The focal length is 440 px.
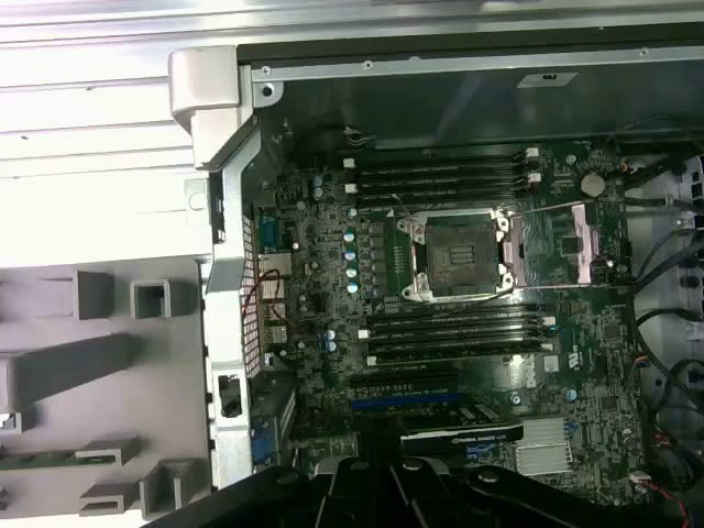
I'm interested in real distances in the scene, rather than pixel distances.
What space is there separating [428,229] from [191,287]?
0.671ft

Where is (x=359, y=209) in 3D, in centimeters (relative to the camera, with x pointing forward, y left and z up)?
(35.9, -0.6, 4.9)

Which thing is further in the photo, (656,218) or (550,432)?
(656,218)

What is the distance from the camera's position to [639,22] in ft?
1.269

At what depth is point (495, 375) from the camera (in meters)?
0.357

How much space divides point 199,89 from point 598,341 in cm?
35.0

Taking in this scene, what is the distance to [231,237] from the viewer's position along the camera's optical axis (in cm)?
22.1

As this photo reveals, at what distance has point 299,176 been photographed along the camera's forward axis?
0.361 metres

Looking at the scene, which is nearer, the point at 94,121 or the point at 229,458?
the point at 229,458

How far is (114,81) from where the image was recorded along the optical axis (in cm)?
37.9

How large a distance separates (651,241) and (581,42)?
0.237 metres

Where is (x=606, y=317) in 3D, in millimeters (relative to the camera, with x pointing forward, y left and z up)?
(361, -213, -40)

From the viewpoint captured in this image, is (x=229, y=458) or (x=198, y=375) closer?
(x=229, y=458)

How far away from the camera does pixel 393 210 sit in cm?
36.0

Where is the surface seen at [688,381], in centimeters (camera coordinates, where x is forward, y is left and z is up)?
(37.5, -29.3, -9.7)

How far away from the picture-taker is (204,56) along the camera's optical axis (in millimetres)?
209

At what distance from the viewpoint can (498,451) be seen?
354 millimetres

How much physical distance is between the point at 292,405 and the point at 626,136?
1.158ft

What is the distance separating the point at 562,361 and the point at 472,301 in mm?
91

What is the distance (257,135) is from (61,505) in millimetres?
354

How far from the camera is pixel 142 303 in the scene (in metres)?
0.335
